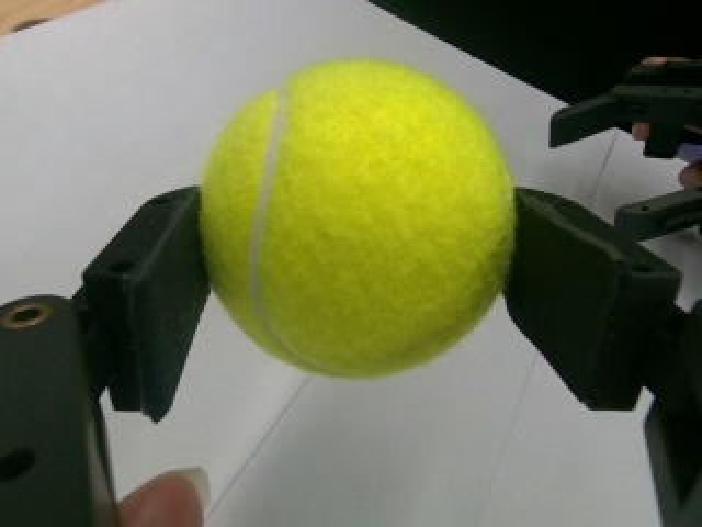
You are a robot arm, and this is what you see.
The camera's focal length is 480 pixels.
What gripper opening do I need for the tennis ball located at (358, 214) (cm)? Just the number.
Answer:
6.4
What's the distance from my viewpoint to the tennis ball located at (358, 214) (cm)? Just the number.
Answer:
8.3
